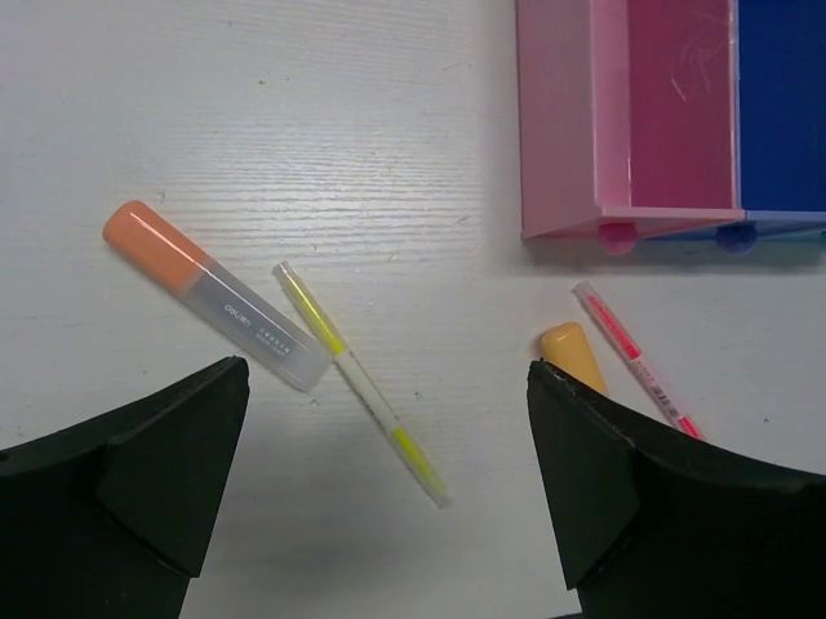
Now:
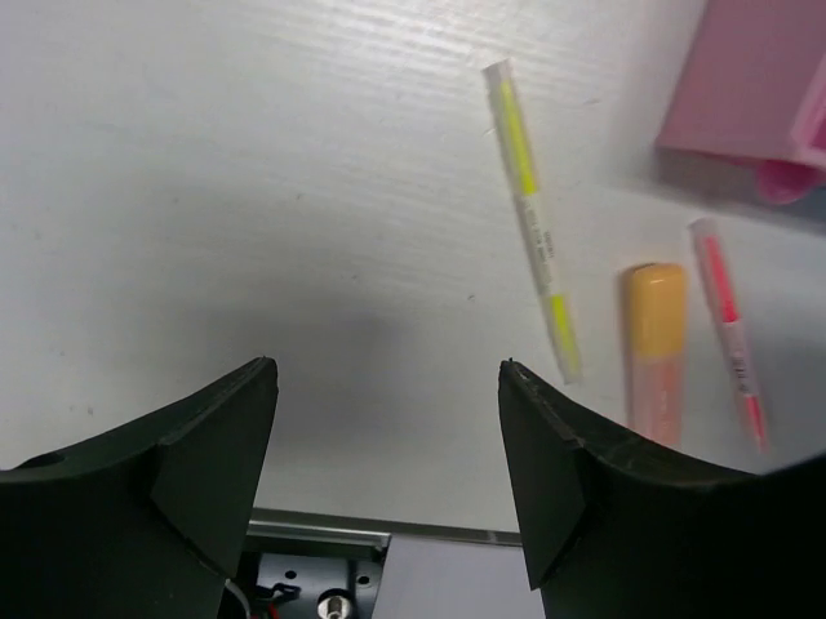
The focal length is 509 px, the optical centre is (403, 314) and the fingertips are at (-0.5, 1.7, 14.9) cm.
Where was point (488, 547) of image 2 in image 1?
out of view
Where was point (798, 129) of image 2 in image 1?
[598, 193]
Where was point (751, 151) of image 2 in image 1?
[579, 219]
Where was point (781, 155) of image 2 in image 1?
[597, 215]
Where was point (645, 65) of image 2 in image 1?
[493, 185]
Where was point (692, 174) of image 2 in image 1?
[559, 254]
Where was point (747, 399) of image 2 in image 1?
[681, 420]
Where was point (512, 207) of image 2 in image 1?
[427, 311]
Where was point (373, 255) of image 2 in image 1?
[325, 378]
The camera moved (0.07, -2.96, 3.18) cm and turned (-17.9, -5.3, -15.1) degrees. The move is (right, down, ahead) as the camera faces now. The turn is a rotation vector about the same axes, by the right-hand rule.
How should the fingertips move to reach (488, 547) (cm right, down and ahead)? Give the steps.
Same point in image 1: out of view, so can't triangulate
Estimated depth ≈ 28.8 cm
Right of the camera = (x - centre x) * depth / focal length = (488 - 403) * 28.8 / 509 = 4.8 cm
Down from the camera = (y - centre y) * depth / focal length = (547 - 314) * 28.8 / 509 = 13.2 cm
From the fingertips = (right, down, depth) - fingertips = (4.8, 13.2, 28.8) - (-0.5, 1.7, 14.9) = (5.3, 11.5, 13.9) cm
Between the fingers? no
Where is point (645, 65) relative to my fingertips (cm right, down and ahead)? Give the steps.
Same point in image 1: (493, 185)
Lens distortion: small, but the parallax is too slight for a reliable depth
Estimated depth ≈ 20.7 cm
Right of the camera ≈ 10.0 cm
Down from the camera ≈ -10.3 cm
From the fingertips = (right, down, depth) - fingertips = (10.0, -10.3, 20.7) - (-0.5, 1.7, 14.9) = (10.5, -12.0, 5.8) cm
Between the fingers? no
